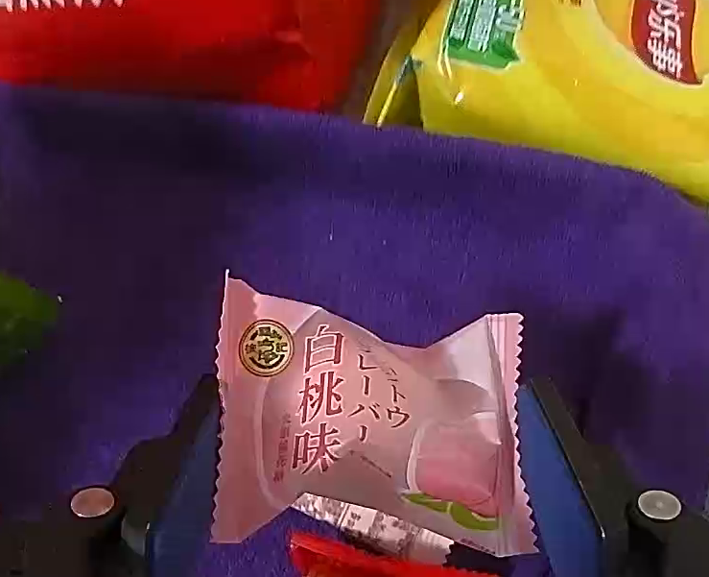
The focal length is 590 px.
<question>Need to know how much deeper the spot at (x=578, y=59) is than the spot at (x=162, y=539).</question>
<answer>4.5 inches</answer>
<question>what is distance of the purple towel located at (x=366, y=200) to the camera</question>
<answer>7.9 inches</answer>
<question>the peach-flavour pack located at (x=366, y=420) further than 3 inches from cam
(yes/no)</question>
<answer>yes</answer>
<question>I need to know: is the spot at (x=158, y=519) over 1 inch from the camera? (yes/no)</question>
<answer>yes</answer>
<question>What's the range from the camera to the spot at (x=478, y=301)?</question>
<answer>7.3 inches</answer>
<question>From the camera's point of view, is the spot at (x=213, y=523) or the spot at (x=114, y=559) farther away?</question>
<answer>the spot at (x=213, y=523)</answer>
